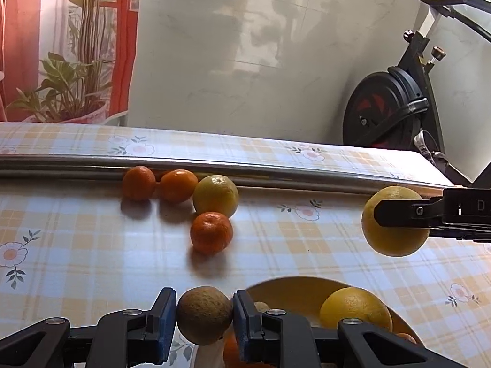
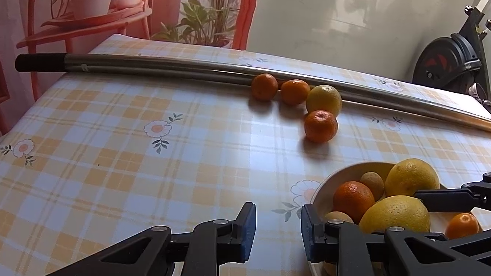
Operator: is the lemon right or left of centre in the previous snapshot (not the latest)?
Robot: right
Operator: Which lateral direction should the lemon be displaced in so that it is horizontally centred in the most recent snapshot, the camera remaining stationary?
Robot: left
